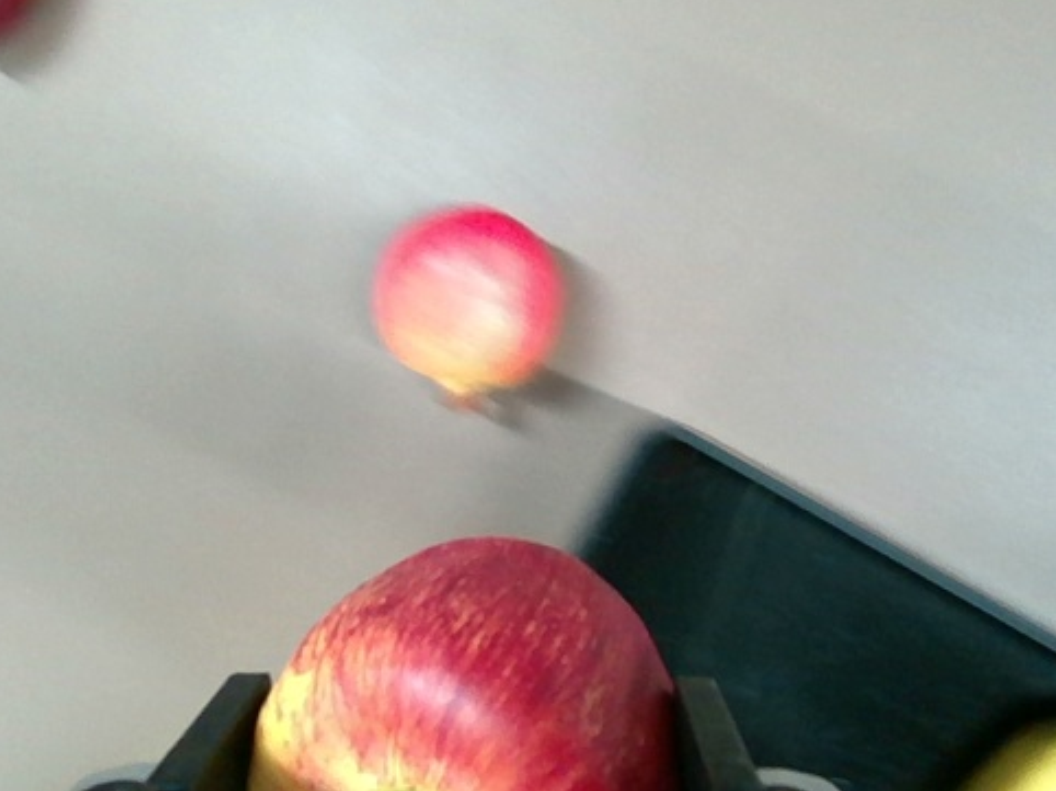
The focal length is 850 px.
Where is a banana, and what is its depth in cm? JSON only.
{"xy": [1050, 787], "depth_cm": 33.2}
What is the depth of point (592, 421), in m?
0.398
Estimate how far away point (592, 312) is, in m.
0.392
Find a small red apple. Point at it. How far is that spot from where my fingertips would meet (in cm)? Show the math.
Where the fingertips would meet: at (470, 735), depth ≈ 16.4 cm
Small red apple: at (469, 294), depth ≈ 33.7 cm
Forward = object depth - fingertip depth = 33.7 - 16.4 = 17.3 cm
Right of the fingertips ≈ -1.1 cm
Down from the fingertips ≈ -11.0 cm
Total distance = √(forward² + right² + down²) = √(17.3² + (-1.1)² + (-11.0)²) = 20.5 cm
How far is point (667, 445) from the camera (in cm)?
39.1
